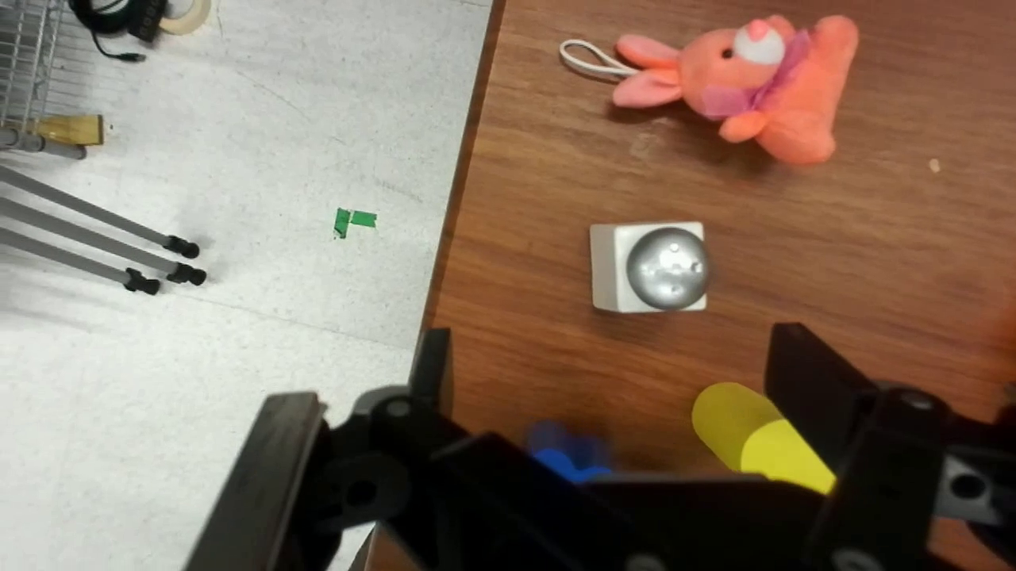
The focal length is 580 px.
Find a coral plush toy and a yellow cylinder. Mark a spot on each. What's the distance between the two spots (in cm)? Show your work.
Coral plush toy: at (747, 75), depth ≈ 21.5 cm
Yellow cylinder: at (749, 432), depth ≈ 19.0 cm
Difference in the image plane ≈ 12.6 cm
Depth difference = 21.5 − 19.0 = 2.5 cm
Total distance = √(difference in the image plane² + depth difference²) = √(12.6² + 2.5²) = 12.8 cm
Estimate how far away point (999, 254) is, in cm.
24.1
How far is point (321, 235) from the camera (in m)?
1.042
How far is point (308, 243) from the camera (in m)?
1.045
